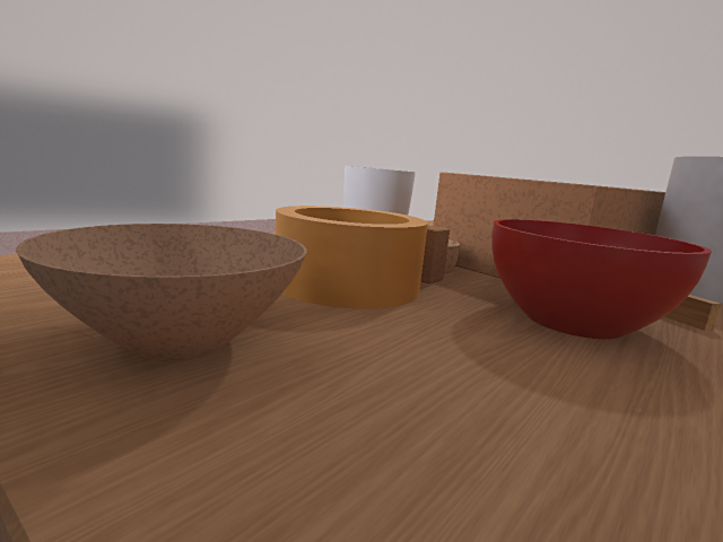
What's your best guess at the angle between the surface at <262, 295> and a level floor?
59 deg
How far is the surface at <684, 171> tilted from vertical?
0 deg
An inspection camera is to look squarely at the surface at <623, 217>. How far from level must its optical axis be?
0 deg
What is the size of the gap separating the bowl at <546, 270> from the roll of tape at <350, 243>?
40 mm
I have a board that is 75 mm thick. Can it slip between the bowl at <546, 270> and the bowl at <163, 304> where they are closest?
yes
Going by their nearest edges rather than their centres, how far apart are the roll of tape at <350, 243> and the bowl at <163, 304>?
30 mm
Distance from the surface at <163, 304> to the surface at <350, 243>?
122 mm
